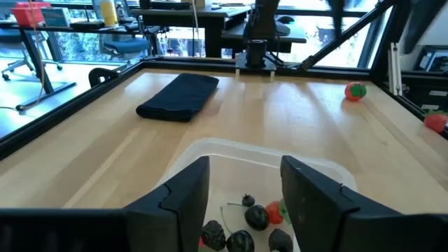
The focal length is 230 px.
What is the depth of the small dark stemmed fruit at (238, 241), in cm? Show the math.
Actual span ≈ 2.5 cm
Edge pixels: (227, 241), (253, 241)
Apparent span = 253 - 227 = 26 px
Depth = focal length * actual span / apparent span = 230 * 2.5 / 26 = 22.1 cm
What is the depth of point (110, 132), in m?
0.40
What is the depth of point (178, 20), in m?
1.00
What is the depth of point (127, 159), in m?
0.33
